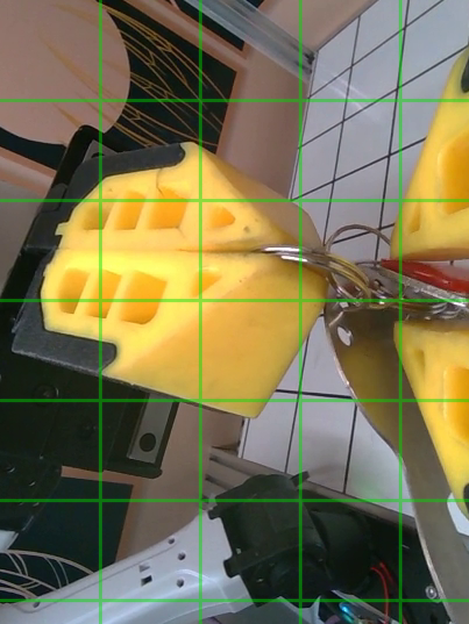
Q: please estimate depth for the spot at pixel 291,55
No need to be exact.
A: Maybe 85 centimetres.
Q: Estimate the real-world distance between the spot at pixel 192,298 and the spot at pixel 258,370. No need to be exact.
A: About 2 centimetres apart.
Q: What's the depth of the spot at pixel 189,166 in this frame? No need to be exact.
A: It's about 9 centimetres away.
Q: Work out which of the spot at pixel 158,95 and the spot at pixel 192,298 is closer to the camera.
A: The spot at pixel 192,298, by the look of it.
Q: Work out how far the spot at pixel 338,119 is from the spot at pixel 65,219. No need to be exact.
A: My estimate is 65 centimetres.
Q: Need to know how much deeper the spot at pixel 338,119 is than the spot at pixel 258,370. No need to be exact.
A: The spot at pixel 338,119 sits 59 centimetres further back.
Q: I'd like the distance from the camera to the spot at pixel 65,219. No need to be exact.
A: I'd say 11 centimetres.
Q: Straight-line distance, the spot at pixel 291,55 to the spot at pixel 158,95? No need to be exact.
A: Just about 29 centimetres.
